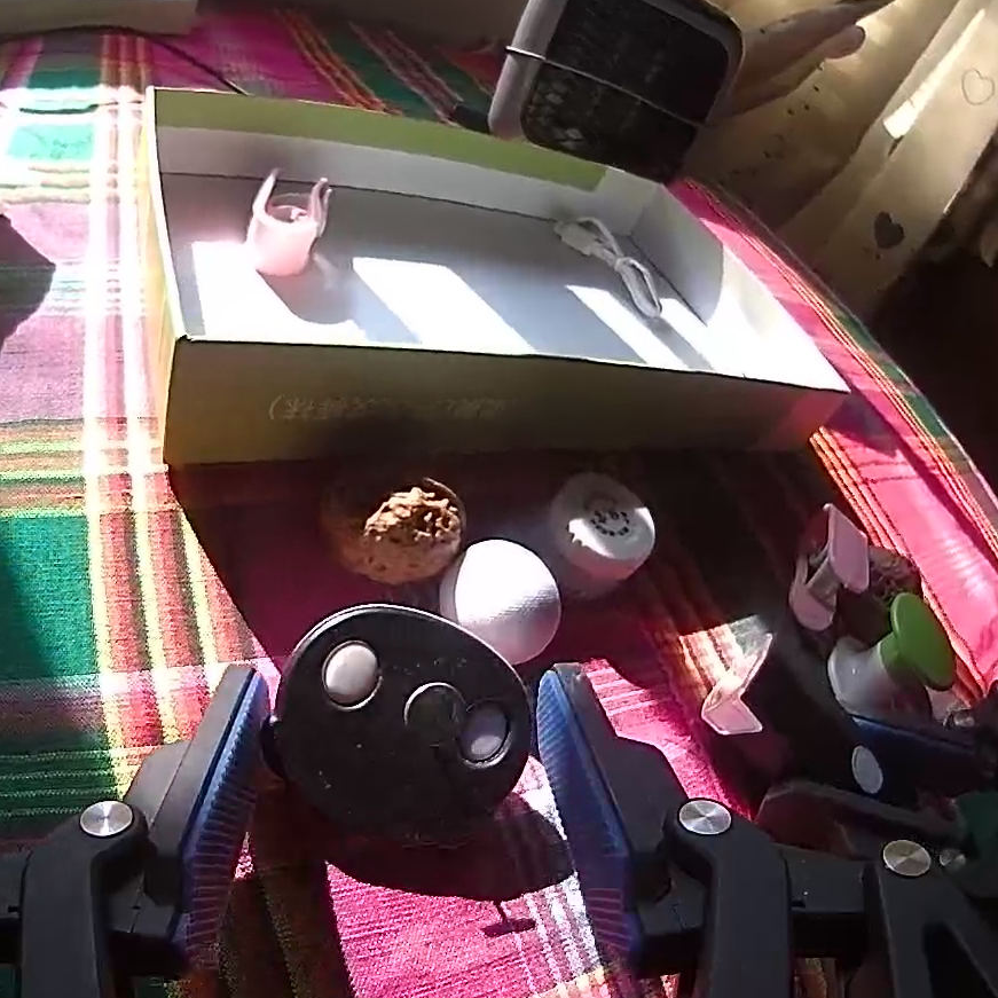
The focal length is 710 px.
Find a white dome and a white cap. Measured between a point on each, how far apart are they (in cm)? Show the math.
White dome: pixel (501, 599), depth: about 13.7 cm
White cap: pixel (603, 518), depth: about 16.4 cm
Difference in the image plane: about 3.2 cm
Depth difference = 16.4 - 13.7 = 2.7 cm
Total distance = sqrt(difference in the image plane^2 + depth difference^2) = sqrt(3.2^2 + 2.7^2) = 4.2 cm
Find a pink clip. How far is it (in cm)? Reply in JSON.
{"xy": [287, 238], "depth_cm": 20.2}
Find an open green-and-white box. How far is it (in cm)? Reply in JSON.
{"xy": [495, 400], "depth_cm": 16.8}
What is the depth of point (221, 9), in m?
0.423
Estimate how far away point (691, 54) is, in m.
0.290
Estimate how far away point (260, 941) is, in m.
0.100
